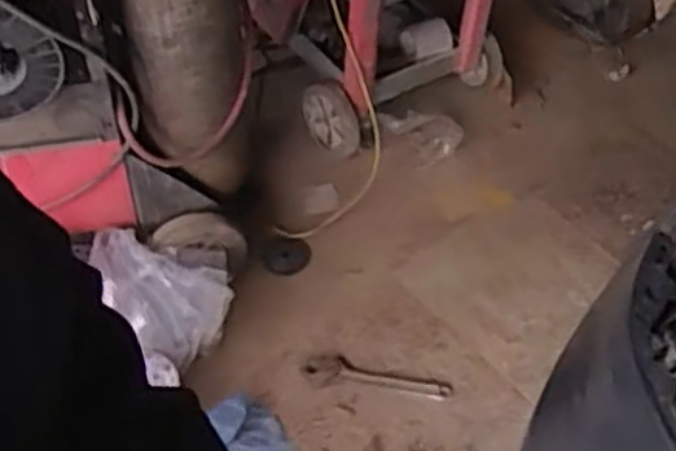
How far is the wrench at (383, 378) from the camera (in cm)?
176.7
